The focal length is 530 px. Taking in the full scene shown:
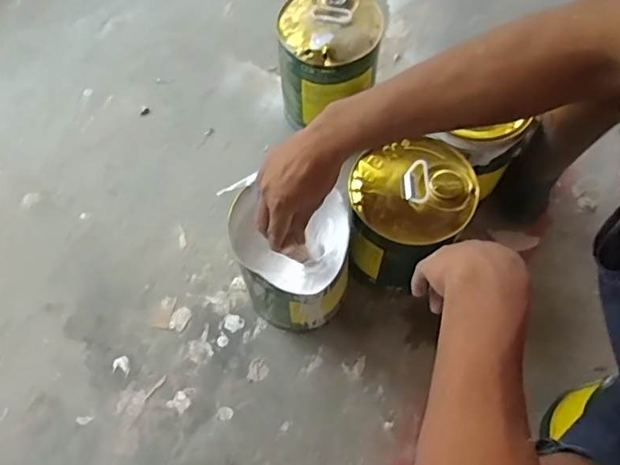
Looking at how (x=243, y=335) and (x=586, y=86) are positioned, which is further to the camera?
(x=243, y=335)

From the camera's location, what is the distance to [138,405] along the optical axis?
2.587 feet

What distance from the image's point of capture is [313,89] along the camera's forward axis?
855mm

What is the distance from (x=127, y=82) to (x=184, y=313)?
50.5 cm

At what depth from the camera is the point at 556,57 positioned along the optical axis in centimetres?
41.8

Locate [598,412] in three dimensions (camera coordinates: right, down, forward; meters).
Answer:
(0.281, 0.175, 0.518)

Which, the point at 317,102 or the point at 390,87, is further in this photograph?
the point at 317,102

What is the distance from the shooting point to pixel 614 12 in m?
0.389

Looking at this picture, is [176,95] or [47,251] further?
[176,95]

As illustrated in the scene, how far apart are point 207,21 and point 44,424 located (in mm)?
813

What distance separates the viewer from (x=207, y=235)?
0.900m

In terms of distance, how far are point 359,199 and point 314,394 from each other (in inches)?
12.06

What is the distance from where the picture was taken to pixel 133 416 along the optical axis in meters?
0.782

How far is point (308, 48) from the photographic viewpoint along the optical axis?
0.792m

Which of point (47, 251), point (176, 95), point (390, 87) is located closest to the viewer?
point (390, 87)

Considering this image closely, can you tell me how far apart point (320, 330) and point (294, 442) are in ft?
0.570

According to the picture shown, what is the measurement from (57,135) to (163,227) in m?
0.297

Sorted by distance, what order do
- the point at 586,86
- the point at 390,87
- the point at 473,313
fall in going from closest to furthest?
the point at 473,313 < the point at 586,86 < the point at 390,87

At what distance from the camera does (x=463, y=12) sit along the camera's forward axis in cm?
111.6

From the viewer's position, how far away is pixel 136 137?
0.988 meters

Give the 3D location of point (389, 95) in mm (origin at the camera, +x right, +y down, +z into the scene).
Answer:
(74, -128, 500)

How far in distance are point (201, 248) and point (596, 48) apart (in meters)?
0.652

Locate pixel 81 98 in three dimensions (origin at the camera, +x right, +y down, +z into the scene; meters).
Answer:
(-0.448, -0.262, 1.029)
